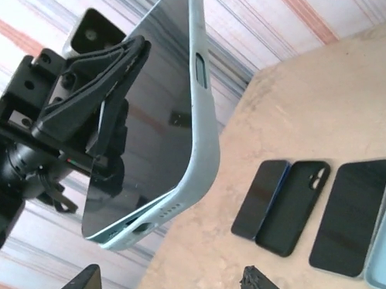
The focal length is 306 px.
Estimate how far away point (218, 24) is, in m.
0.721
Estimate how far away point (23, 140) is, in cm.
20.6
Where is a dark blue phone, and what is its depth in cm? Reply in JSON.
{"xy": [261, 197], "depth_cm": 51.5}
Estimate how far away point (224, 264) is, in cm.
52.1
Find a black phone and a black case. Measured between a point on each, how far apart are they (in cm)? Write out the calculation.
Black phone: pixel (353, 215), depth ≈ 35.8 cm
Black case: pixel (299, 207), depth ≈ 43.7 cm
Offset in the image plane ≈ 3.0 cm
Depth offset = 43.7 − 35.8 = 7.9 cm
Distance = √(offset in the image plane² + depth offset²) = √(3.0² + 7.9²) = 8.5 cm
